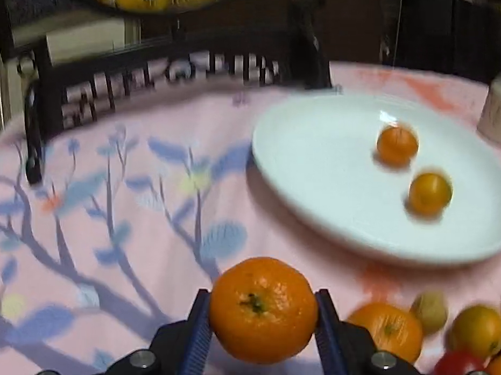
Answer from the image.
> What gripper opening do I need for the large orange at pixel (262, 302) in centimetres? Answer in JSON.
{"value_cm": 3.6}
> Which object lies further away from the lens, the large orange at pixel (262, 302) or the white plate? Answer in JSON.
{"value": "white plate"}
